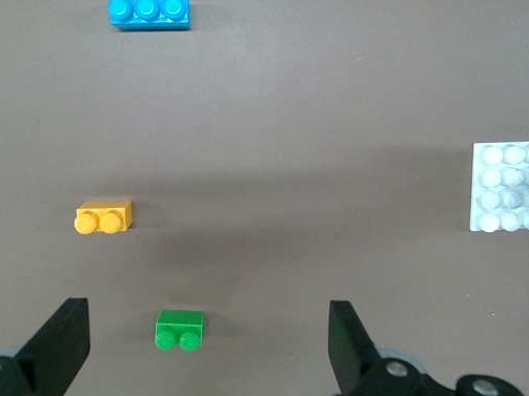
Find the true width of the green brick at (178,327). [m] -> around 0.064 m
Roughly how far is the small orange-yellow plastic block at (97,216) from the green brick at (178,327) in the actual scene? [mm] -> around 186 mm
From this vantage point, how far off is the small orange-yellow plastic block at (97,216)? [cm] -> around 51.8 cm
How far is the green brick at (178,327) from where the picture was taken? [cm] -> around 55.0 cm
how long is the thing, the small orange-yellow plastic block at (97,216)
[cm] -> around 6.9 cm
